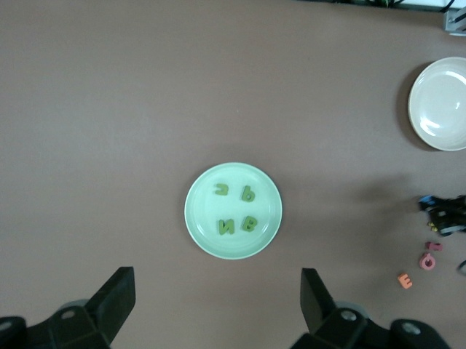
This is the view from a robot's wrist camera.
Not the length, the width: how wide is the light green plate at [234, 201], in cm? Answer in JSON.
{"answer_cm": 20}
From this vantage point, how far off is the green letter at [248, 196], in cm? Answer in JSON.
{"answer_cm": 60}
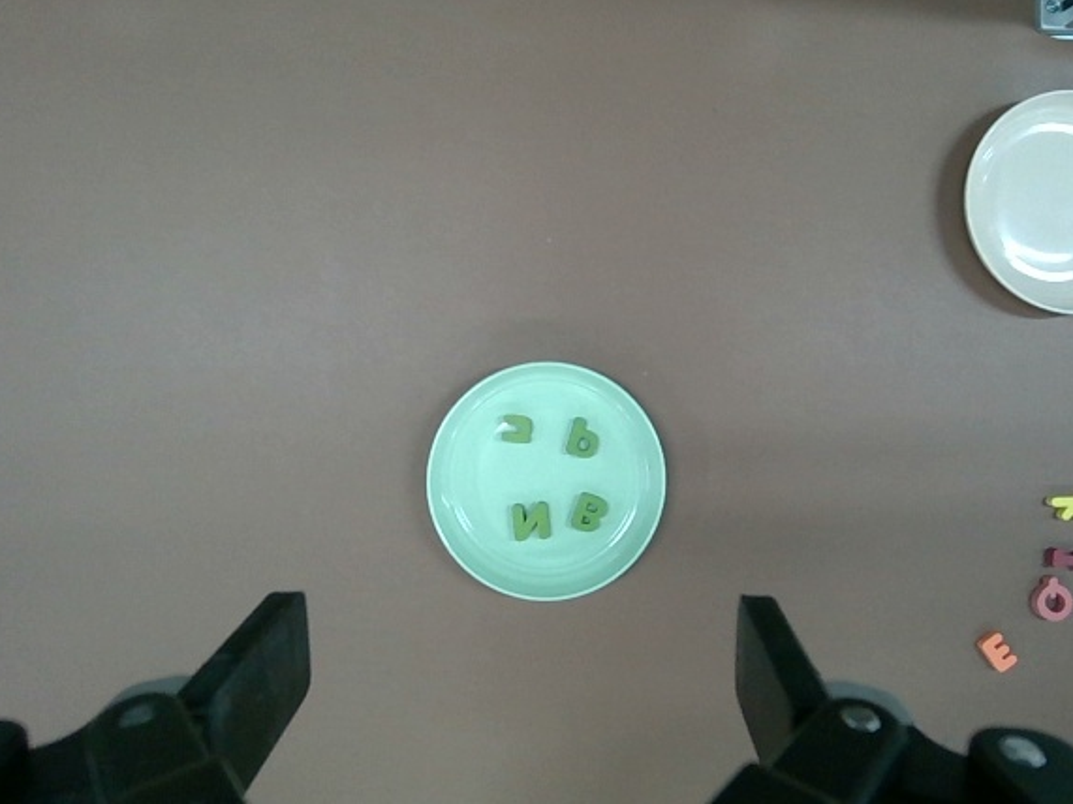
From this vantage point, how far off is the light green plate, in cm? Answer in JSON.
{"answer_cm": 63}
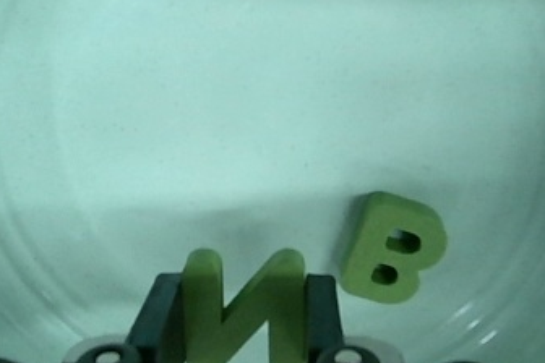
From this vantage point, how far off is the green letter at [401, 235], in cm? Answer in JSON.
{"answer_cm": 18}
